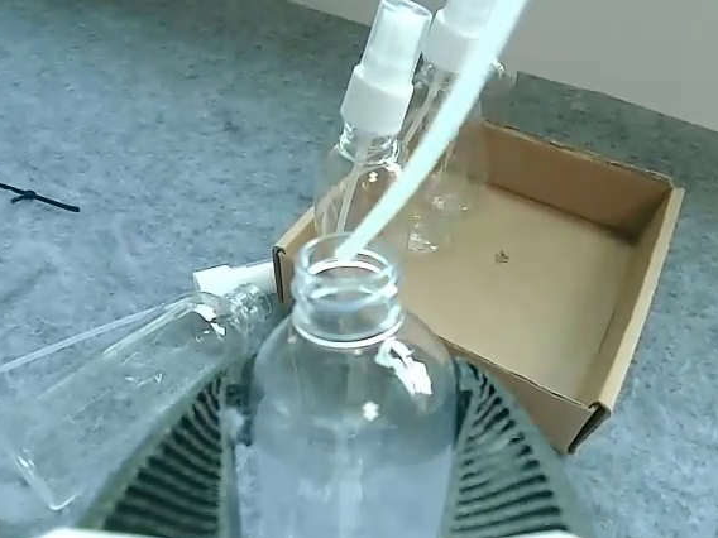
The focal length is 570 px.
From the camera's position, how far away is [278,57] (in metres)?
0.45

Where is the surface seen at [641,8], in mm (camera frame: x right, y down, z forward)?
(196, -181, 390)

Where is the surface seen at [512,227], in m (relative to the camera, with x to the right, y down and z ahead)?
(0.088, -0.024, 0.325)

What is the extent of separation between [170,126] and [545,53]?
286 mm

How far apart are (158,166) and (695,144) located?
0.36m

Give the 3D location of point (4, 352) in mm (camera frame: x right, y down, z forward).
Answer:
(-158, 37, 259)

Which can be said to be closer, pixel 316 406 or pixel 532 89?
pixel 316 406

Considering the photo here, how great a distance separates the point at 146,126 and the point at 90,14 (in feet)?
0.60

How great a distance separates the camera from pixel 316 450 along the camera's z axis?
0.362 feet

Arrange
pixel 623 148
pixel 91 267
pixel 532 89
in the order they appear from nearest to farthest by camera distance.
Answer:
pixel 91 267
pixel 623 148
pixel 532 89

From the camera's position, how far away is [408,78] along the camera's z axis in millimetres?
190

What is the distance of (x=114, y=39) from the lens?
0.46 m

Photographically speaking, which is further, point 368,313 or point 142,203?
point 142,203

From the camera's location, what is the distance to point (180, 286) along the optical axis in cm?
28.9

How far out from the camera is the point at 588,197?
32.2 cm

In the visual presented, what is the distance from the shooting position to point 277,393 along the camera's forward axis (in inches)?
4.28

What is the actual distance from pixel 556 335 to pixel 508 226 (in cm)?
7.7

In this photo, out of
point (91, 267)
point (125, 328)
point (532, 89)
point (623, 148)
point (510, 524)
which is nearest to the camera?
point (510, 524)

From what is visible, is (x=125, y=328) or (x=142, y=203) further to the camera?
(x=142, y=203)

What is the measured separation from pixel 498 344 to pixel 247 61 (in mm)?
306

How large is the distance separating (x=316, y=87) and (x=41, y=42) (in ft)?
0.74

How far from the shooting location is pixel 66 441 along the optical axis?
0.763ft

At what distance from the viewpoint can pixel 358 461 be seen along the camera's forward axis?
11.1 cm
